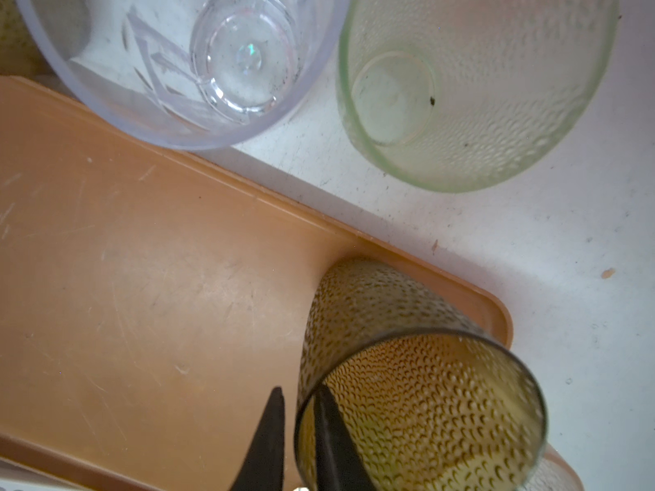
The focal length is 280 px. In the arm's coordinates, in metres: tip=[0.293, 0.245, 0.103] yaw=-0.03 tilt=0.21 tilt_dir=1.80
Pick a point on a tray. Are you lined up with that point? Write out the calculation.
Tray: pixel (121, 275)
Where the gripper would land: (292, 401)
Offset right in the image ~ -0.116 m
Offset up in the image ~ 0.008 m
Image right, in the arm's axes = (cos(yaw), sin(yaw)) = (cos(-0.03), sin(-0.03)) = (1.000, -0.030)
Image up, in the arm's axes = (-sin(yaw), cos(yaw)) = (0.030, 1.000)
Move = offset right * image right + offset up * image up = -0.116 * (1.000, -0.030) + 0.008 * (0.030, 1.000) = (-0.116, 0.011) m
Goal = tip + move = (0.293, 0.245) + (-0.116, 0.011) = (0.177, 0.256) m
Distance to move = sqrt((-0.116)**2 + 0.011**2) = 0.117 m
Lined up (within 0.02 m)? 0.117 >= 0.02, so no
